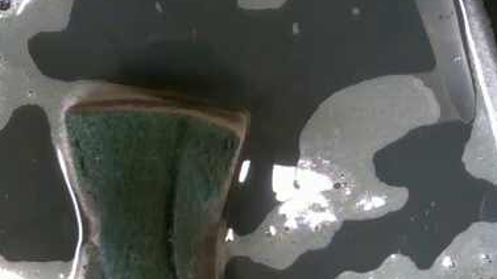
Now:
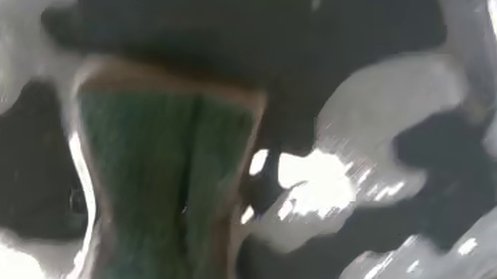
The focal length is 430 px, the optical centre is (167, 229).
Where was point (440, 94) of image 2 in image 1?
[420, 112]
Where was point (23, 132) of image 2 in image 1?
[13, 152]
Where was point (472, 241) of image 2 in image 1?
[452, 257]
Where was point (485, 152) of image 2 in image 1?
[464, 169]
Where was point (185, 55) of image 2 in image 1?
[171, 78]
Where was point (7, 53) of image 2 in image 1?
out of view
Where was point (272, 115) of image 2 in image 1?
[256, 135]
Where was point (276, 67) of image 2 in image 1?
[259, 89]
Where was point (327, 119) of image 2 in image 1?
[310, 137]
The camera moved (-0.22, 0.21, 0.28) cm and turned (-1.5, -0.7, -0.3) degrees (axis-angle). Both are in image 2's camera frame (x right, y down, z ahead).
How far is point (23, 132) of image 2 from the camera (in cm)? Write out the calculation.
Match in image 1: (13, 152)
Lens distortion: small
With the camera's turn undone = (13, 152) rotated by (1.5, 0.7, 0.3) degrees = (19, 140)
Parallax in y = 140 - 132 = 8 px, too small to triangulate
Estimated depth ≈ 14.0 cm
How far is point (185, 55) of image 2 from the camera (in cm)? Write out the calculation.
Match in image 1: (171, 78)
Lens distortion: small
With the camera's turn undone = (171, 78) rotated by (1.5, 0.7, 0.3) degrees = (177, 65)
Parallax in y = 65 - 55 = 10 px
Pixels from centre = 65 - 229 = -164 px
Depth = (focal length × move down - pixels from centre × move ahead) / parallax = (430 × 0.21 - (-164) × 0.28) / 10 = (90.3 - (-45.92)) / 10 = 136.22 / 10 = 13.6 cm
